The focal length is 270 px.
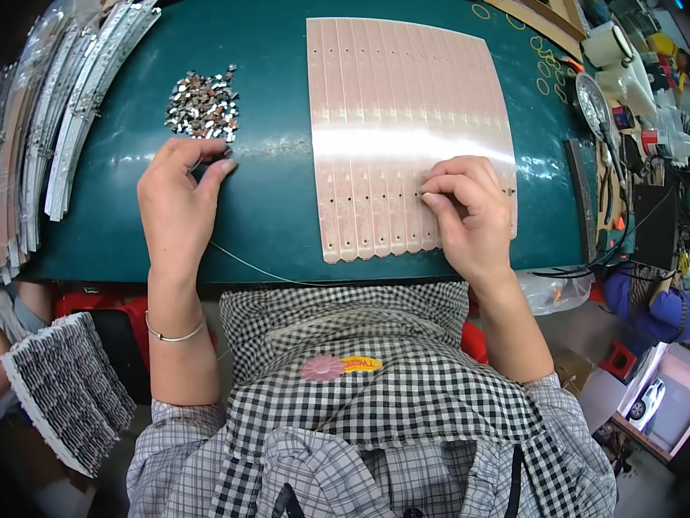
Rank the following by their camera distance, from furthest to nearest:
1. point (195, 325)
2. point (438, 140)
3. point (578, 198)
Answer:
1. point (578, 198)
2. point (438, 140)
3. point (195, 325)

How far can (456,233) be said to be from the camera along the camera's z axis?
21.9 cm

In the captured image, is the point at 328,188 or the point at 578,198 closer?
the point at 328,188

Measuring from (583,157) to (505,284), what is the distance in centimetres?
32.3

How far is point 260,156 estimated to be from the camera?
238 millimetres

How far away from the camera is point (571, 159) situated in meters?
0.275

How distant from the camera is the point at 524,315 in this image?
0.770ft

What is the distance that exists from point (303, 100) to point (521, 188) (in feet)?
0.934

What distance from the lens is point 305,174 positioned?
247 millimetres

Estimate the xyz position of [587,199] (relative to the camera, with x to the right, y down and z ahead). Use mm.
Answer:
(388, -94, 285)

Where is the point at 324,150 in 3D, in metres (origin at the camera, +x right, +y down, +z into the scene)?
(-0.020, -0.103, 0.238)

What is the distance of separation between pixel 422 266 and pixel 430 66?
232 mm

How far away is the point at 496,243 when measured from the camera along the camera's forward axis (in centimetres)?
19.6

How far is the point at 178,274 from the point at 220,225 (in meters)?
0.081

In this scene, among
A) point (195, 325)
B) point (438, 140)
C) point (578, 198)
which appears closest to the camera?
point (195, 325)

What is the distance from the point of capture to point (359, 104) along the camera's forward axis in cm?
23.3

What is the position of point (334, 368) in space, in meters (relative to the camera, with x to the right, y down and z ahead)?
(-0.010, 0.095, 0.218)

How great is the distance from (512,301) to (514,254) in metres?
0.098

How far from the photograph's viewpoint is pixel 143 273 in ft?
0.628

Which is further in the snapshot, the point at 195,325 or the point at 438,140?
the point at 438,140

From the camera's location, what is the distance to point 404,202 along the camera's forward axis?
0.259 m

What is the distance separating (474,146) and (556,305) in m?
0.521
